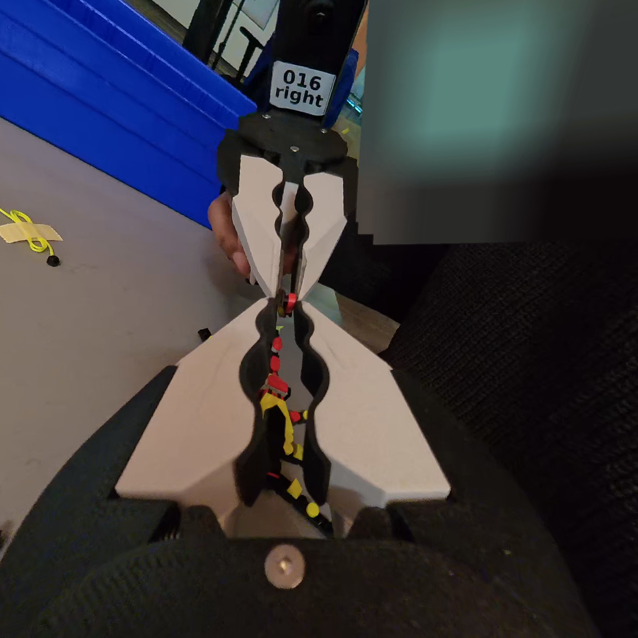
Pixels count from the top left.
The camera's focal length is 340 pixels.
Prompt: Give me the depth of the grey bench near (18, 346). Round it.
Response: 16 cm

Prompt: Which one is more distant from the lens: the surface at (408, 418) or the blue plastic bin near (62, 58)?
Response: the blue plastic bin near (62, 58)

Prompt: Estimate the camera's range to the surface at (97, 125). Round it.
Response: 29 cm

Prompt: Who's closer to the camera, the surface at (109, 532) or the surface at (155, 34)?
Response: the surface at (109, 532)

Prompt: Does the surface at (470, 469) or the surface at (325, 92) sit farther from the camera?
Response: the surface at (325, 92)

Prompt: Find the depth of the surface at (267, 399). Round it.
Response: 23 cm

